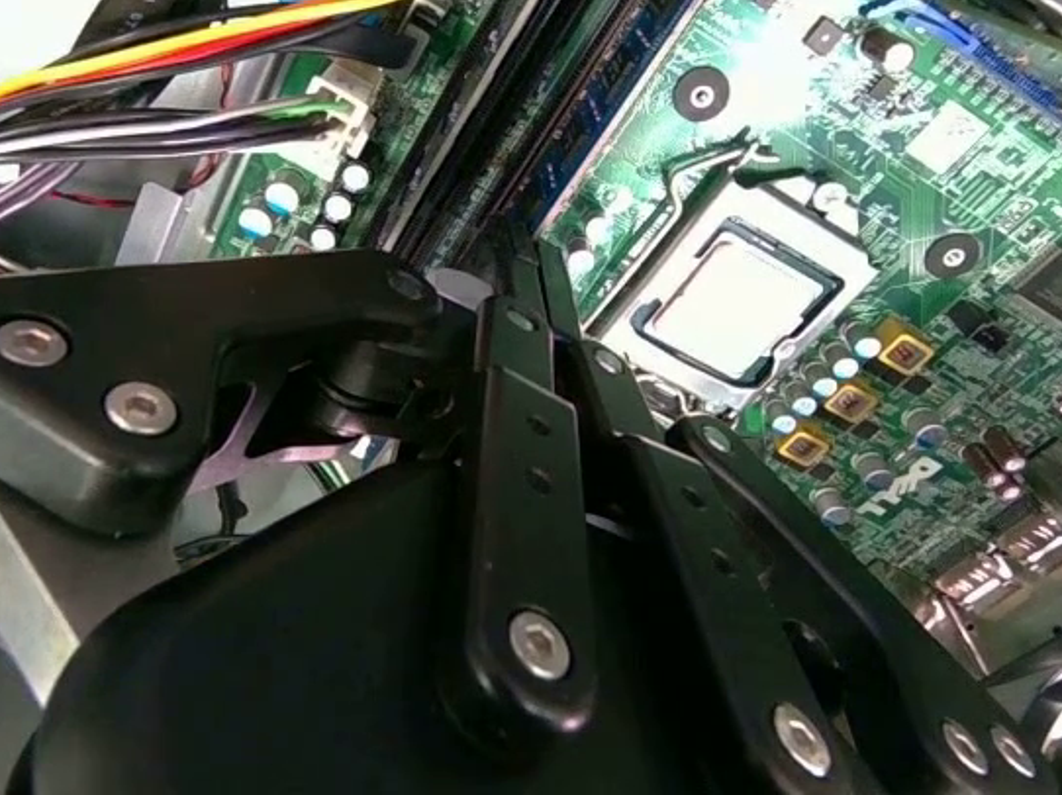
> Determine the physical width of the processor socket. (Unit: millimetres) Digits only.
56
> Need depth of the processor socket from the camera. (Unit: millimetres) Digits only.
183
